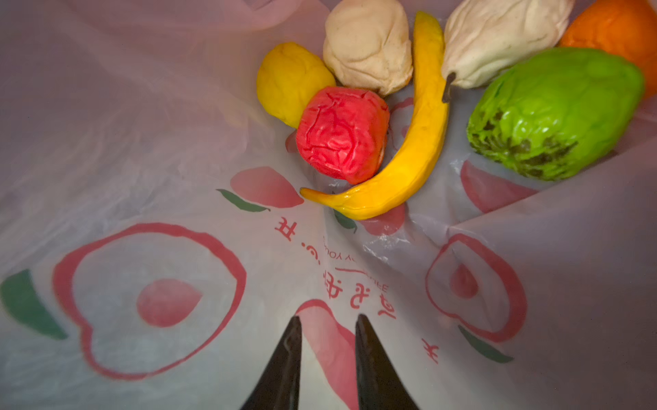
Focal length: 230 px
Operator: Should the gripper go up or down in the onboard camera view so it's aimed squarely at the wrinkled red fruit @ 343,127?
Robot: up
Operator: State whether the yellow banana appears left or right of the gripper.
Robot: right
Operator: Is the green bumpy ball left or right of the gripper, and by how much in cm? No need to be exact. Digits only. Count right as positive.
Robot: 11
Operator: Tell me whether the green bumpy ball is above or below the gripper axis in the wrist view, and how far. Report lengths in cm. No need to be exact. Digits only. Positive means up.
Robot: 7
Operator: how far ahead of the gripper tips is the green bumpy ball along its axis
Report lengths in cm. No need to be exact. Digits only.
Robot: 6
